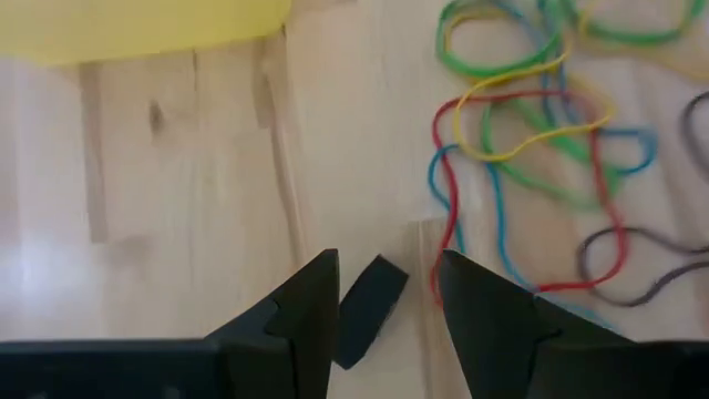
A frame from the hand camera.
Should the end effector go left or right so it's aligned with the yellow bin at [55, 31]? left
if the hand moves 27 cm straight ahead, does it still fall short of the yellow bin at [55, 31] no
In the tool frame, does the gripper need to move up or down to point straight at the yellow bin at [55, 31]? up
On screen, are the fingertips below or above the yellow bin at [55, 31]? below
